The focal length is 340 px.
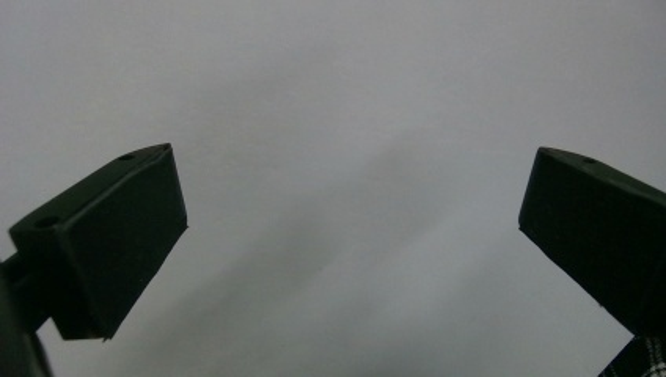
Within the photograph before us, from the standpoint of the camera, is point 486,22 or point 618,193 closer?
point 618,193

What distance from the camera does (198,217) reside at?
14.2 centimetres

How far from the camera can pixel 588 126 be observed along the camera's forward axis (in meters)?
0.181

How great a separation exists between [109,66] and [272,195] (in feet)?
0.342

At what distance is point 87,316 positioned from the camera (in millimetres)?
59

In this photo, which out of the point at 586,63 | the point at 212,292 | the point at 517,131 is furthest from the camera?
the point at 586,63

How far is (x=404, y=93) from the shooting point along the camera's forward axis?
0.578 feet

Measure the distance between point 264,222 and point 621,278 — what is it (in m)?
0.116

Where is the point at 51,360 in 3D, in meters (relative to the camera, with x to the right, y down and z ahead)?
(-0.098, 0.061, 0.118)

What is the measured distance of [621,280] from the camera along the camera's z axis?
2.55 inches

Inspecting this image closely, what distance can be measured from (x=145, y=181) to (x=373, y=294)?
98mm

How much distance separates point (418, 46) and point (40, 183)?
192 mm

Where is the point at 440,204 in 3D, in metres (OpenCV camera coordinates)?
(0.050, 0.008, 0.156)

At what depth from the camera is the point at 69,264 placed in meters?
0.055

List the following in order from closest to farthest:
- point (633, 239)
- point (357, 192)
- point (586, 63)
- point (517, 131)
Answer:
point (633, 239) → point (357, 192) → point (517, 131) → point (586, 63)

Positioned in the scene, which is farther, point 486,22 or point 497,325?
point 486,22

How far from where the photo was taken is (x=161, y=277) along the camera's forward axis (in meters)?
0.132

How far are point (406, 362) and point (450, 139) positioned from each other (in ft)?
0.341

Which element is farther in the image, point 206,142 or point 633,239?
point 206,142

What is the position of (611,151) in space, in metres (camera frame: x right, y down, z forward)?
(0.147, -0.019, 0.176)

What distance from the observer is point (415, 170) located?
16.1 centimetres

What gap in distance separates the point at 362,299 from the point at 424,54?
13.5 centimetres

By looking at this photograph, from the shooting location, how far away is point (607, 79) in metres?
0.194
